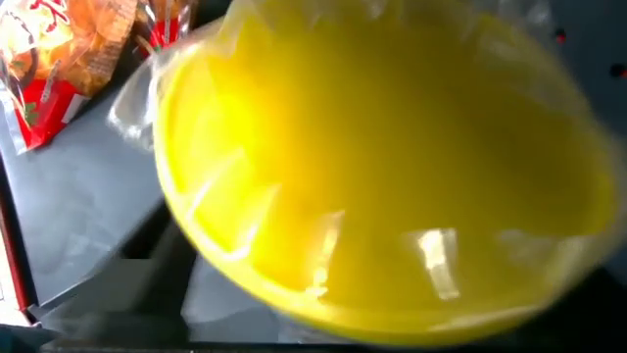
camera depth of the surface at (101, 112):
33.1 centimetres
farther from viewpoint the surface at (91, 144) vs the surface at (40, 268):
The surface at (91, 144)
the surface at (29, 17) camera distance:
28.1 centimetres
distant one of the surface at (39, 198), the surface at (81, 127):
The surface at (81, 127)
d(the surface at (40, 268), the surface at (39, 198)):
6.6 centimetres
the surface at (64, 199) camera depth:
27.8 centimetres
